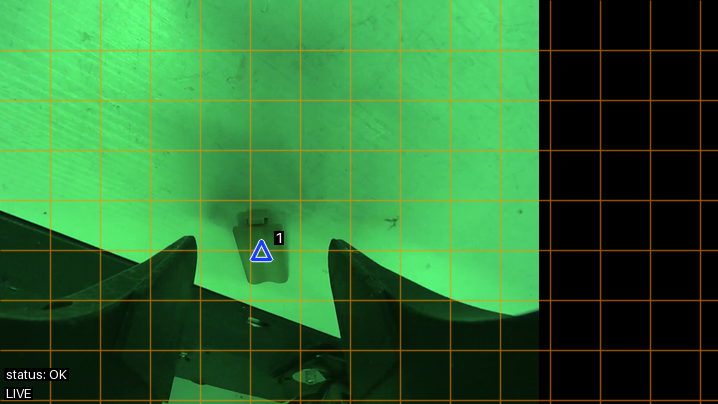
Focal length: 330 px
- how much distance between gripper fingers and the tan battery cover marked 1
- That's about 0.024 m.
